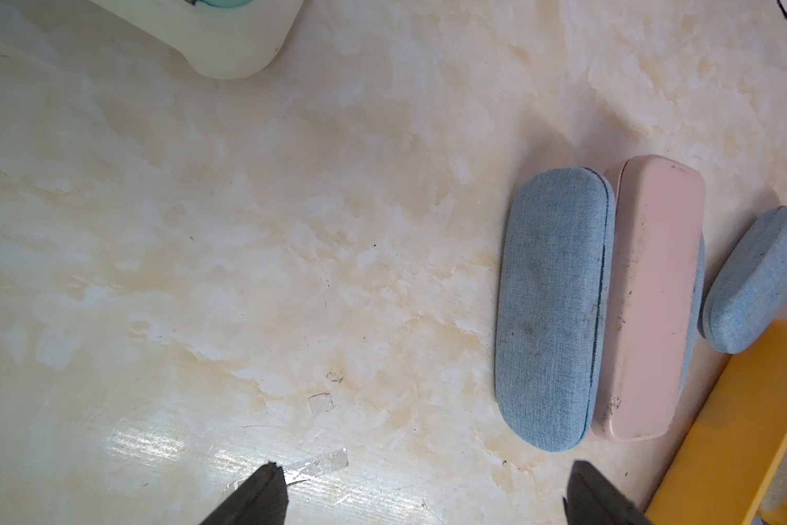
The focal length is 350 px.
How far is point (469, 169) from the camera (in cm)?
21.6
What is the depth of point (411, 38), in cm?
19.4
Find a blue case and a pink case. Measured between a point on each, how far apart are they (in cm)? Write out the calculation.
Blue case: pixel (560, 224), depth ~ 19.1 cm
Pink case: pixel (660, 192), depth ~ 19.8 cm
Offset in the image plane ~ 6.3 cm
Depth offset = 19.8 - 19.1 = 0.7 cm
Distance = sqrt(offset in the image plane**2 + depth offset**2) = sqrt(6.3**2 + 0.7**2) = 6.3 cm
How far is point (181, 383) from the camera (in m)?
0.166
